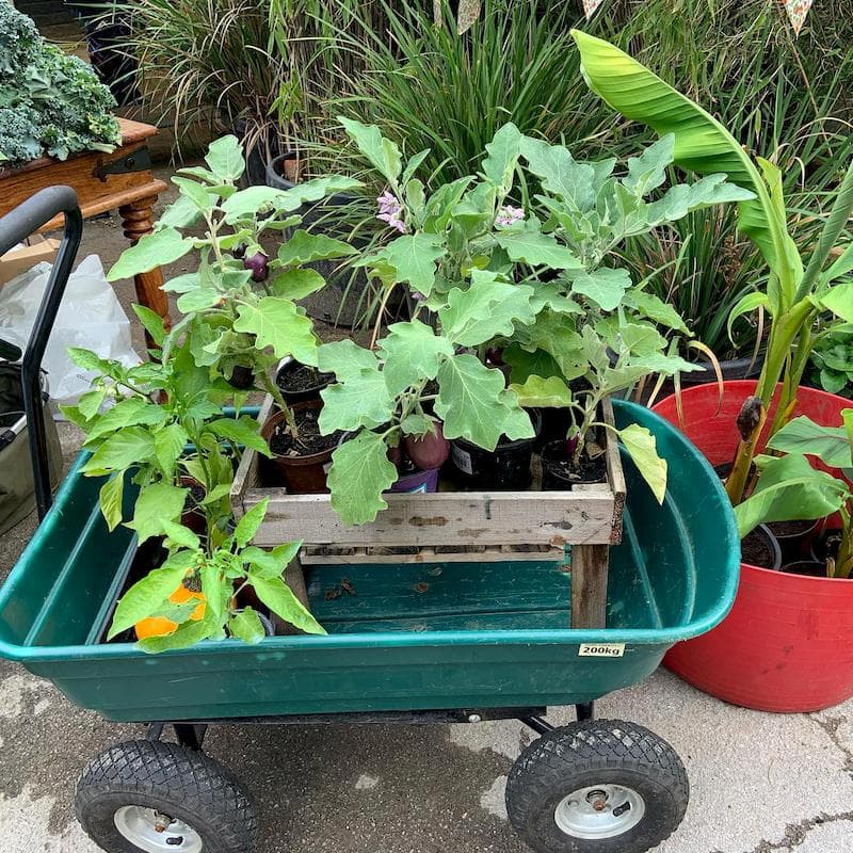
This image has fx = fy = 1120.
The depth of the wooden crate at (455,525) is 160.7 centimetres.
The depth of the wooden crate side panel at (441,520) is 160.2 centimetres.
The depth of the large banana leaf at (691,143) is 180.0 centimetres.
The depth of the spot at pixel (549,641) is 146.2 centimetres.
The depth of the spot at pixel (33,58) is 229.7 centimetres.
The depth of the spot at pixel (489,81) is 257.7 centimetres.
